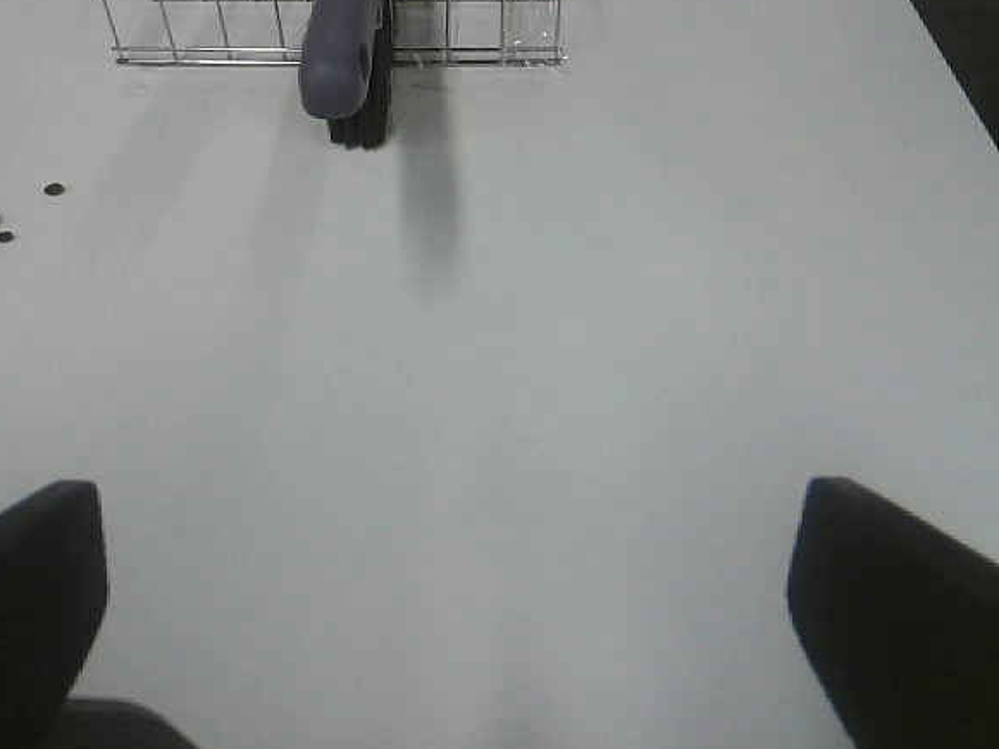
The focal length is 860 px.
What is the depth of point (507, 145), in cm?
52.8
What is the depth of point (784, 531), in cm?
36.8
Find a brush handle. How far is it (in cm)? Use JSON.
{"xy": [335, 66], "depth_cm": 35.2}
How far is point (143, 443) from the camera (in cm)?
39.8
